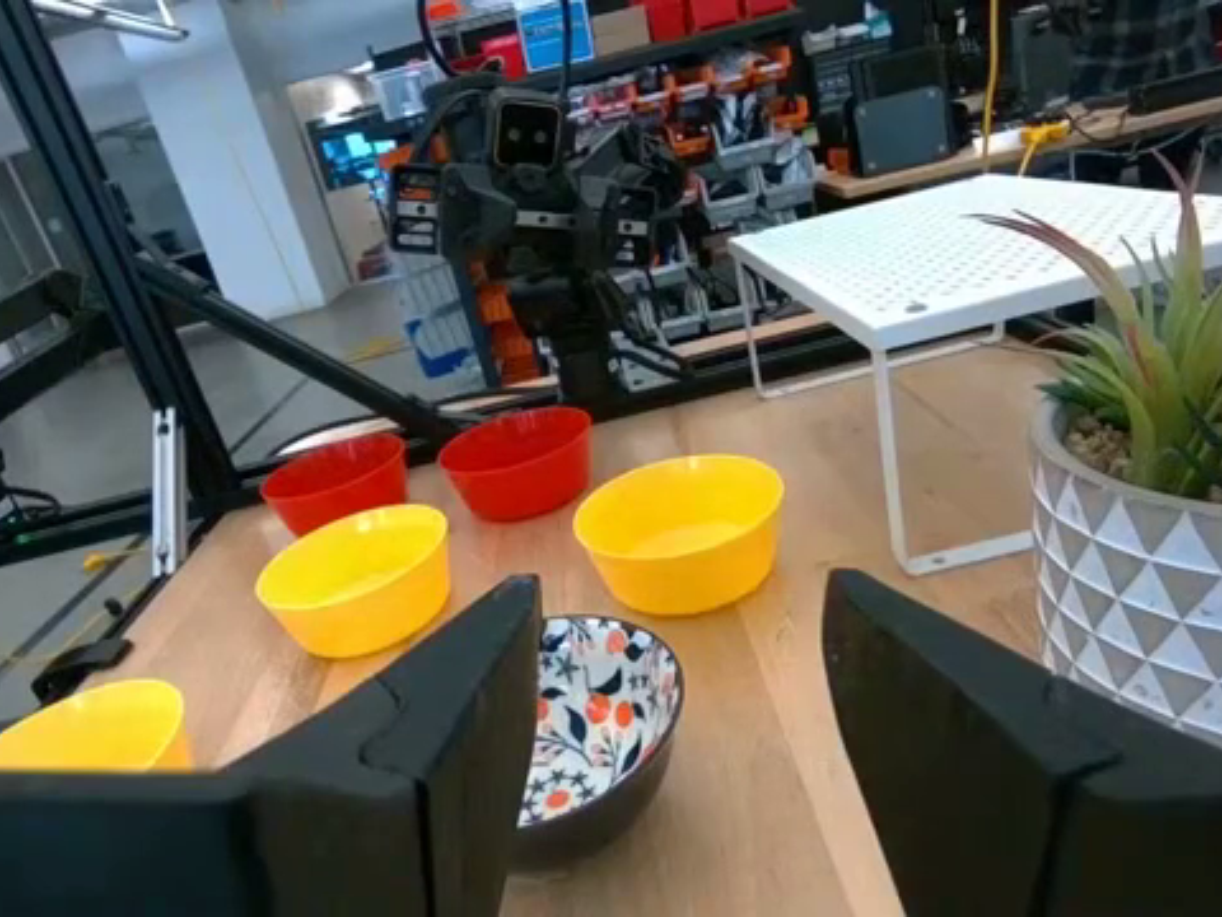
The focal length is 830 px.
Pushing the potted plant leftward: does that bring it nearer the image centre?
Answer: yes
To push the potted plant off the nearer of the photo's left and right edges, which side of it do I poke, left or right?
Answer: left
